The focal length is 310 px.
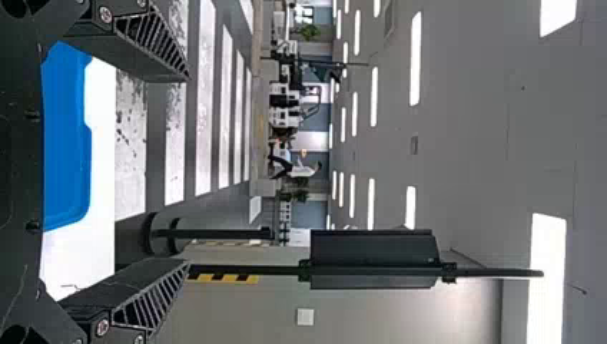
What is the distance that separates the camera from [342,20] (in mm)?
10191

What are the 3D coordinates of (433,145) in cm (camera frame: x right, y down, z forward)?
(157.2, -31.0, 376.3)

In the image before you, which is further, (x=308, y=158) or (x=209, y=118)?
(x=308, y=158)

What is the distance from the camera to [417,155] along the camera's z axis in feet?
13.899

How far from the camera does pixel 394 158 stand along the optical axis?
5284 mm

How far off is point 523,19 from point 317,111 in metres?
9.360

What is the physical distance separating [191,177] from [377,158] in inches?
166.19

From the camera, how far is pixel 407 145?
15.333 ft

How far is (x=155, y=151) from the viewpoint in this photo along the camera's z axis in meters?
2.311

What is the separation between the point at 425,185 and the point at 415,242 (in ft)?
7.855

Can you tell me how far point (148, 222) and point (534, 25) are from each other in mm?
3073

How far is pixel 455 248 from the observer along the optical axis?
311.3cm

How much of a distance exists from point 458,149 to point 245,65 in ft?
13.559

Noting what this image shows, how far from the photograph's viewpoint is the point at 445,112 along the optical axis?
345.0 centimetres

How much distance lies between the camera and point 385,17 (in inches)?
230.37

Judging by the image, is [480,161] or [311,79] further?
[311,79]

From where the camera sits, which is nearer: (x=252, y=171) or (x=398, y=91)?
(x=398, y=91)

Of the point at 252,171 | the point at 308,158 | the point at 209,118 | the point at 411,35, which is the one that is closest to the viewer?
the point at 209,118

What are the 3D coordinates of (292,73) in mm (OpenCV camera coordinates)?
(-339, -2966, 9455)

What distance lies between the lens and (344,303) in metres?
2.367

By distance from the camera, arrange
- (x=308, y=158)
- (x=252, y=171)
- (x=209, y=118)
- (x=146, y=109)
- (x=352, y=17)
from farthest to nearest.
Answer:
(x=308, y=158), (x=352, y=17), (x=252, y=171), (x=209, y=118), (x=146, y=109)

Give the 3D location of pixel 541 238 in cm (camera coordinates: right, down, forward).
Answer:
(155.5, 44.3, 200.4)

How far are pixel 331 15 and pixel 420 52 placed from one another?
26.802 ft
